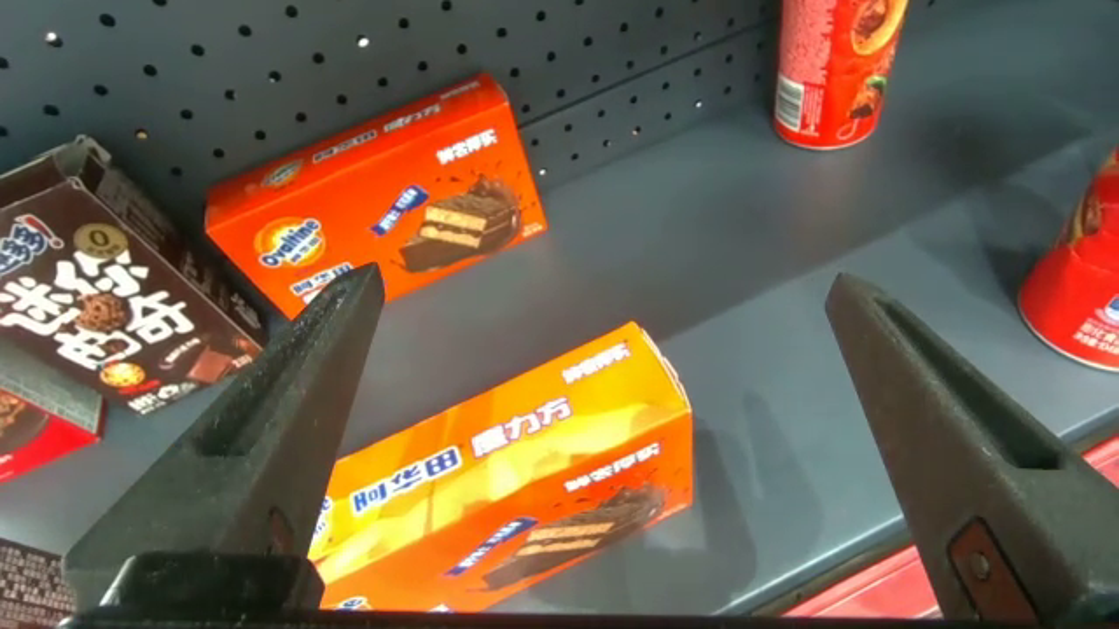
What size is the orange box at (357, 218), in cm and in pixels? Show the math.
Real size ~ 17.4 cm
Endpoints: (241, 268), (522, 150)
Size in pixels = sqrt((522 - 241)**2 + (268 - 150)**2) = 305 px
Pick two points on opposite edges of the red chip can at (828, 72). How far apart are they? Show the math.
Real size ~ 6.4 cm
Endpoints: (778, 68), (887, 77)
Size in pixels = sqrt((887 - 778)**2 + (77 - 68)**2) = 109 px
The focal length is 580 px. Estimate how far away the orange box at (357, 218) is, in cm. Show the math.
Depth = focal length * real size / size in pixels = 580 * 17.4 / 305 = 33.1 cm
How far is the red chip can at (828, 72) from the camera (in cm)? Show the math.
Depth = focal length * real size / size in pixels = 580 * 6.4 / 109 = 34.1 cm
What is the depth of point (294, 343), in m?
0.09
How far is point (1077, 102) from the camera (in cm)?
37.7
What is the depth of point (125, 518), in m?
0.07
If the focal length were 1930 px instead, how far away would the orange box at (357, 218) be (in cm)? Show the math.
Depth = focal length * real size / size in pixels = 1930 * 17.4 / 305 = 110.1 cm
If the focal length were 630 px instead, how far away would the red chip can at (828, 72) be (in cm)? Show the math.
Depth = focal length * real size / size in pixels = 630 * 6.4 / 109 = 37.0 cm
